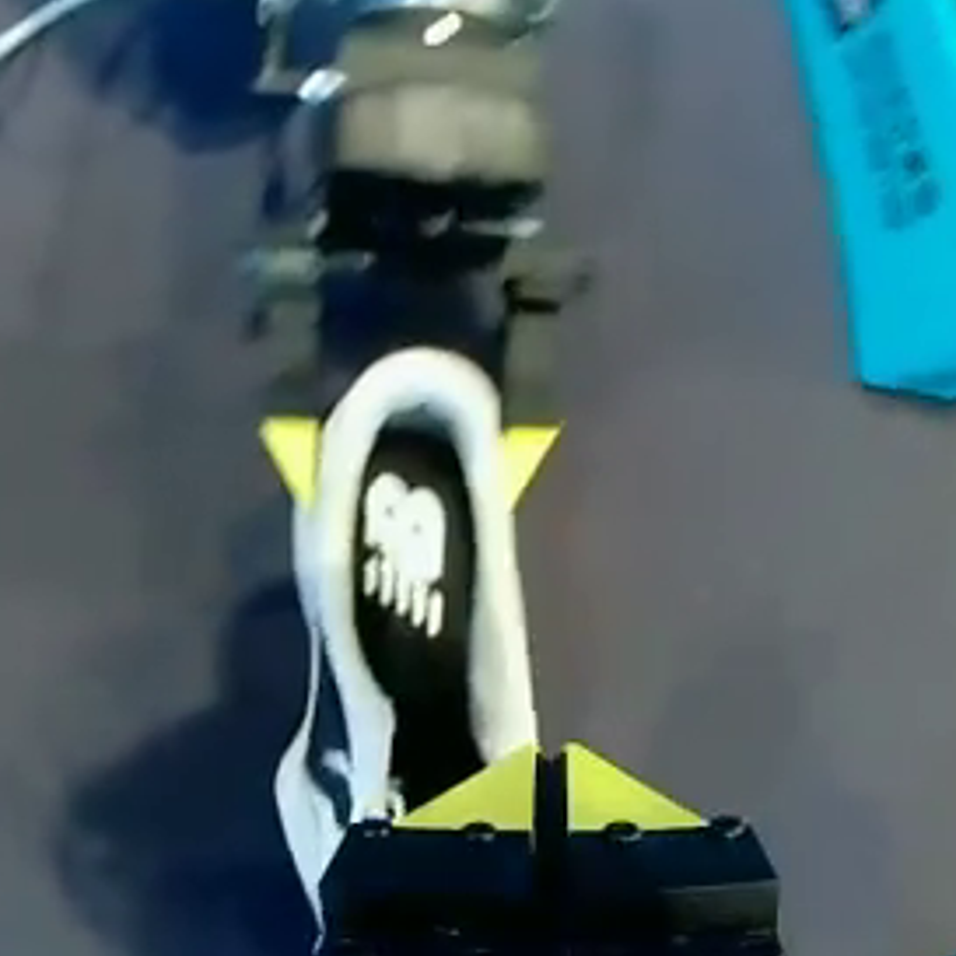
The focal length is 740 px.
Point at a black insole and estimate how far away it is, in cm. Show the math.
Pixel: (414, 509)
Opposite edges: (355, 619), (467, 616)
Apparent span = √((467 − 355)² + (619 − 616)²) = 112 px
Real span ≈ 3.7 cm
Depth = focal length × real span ÷ apparent span = 740 × 3.7 ÷ 112 = 24.4 cm
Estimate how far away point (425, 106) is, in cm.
18.7
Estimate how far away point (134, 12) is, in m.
0.32
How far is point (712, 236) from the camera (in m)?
0.40
